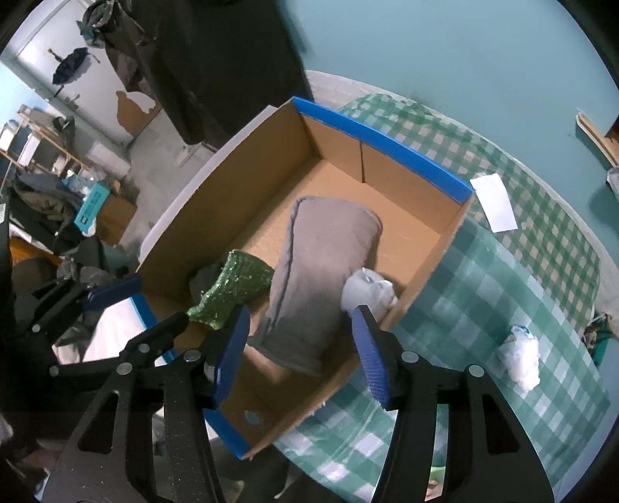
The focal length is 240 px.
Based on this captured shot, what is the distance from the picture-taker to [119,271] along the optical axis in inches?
51.02

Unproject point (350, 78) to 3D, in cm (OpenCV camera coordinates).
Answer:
(20.3, -68.7, 76.2)

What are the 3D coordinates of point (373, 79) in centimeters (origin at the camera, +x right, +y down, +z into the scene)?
(27.4, -63.6, 69.0)

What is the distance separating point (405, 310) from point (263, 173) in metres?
0.237

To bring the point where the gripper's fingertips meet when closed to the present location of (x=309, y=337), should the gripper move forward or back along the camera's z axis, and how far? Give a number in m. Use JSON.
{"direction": "forward", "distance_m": 0.093}

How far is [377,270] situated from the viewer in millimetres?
273

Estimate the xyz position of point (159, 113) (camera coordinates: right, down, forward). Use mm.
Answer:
(-1536, -1494, 1969)

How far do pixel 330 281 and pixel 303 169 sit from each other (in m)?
0.184

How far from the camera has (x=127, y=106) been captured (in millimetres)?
1704

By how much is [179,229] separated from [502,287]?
404 mm

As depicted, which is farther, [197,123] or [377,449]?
[197,123]

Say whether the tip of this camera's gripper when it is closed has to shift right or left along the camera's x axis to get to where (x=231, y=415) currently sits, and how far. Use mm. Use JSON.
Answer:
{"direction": "left", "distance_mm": 69}

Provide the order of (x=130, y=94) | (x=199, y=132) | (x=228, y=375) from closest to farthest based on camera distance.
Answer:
(x=228, y=375) → (x=199, y=132) → (x=130, y=94)

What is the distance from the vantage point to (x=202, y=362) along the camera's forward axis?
7.5cm

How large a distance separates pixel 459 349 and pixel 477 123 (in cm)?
72.7

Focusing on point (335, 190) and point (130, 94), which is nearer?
point (335, 190)

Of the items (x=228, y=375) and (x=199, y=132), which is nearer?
(x=228, y=375)

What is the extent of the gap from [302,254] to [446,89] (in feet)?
2.377

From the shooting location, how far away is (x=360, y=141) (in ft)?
0.760

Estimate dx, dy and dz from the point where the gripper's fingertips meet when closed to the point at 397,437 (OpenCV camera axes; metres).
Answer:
(0.026, 0.015, -0.083)

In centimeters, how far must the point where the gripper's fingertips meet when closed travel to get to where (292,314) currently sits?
11.1

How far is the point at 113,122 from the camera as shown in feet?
5.534

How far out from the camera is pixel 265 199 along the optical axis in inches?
13.11

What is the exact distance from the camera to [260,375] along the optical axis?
0.885 feet

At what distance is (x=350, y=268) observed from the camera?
24.1cm

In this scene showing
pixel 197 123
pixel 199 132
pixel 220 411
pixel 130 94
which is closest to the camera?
pixel 220 411

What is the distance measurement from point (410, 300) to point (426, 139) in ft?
2.456
